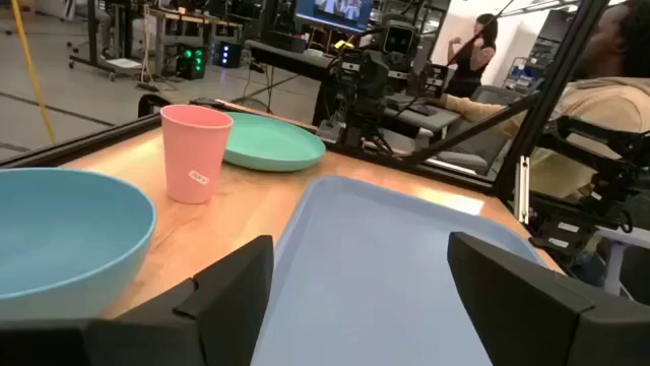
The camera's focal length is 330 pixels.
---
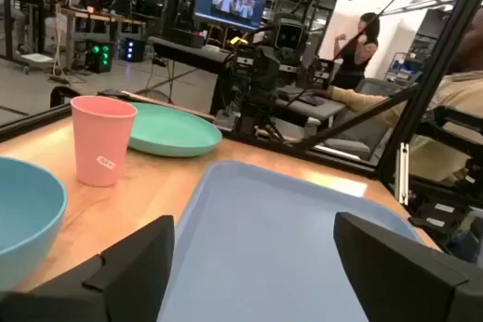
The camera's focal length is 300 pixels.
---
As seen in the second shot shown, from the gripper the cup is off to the left.
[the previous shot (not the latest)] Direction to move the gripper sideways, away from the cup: right.
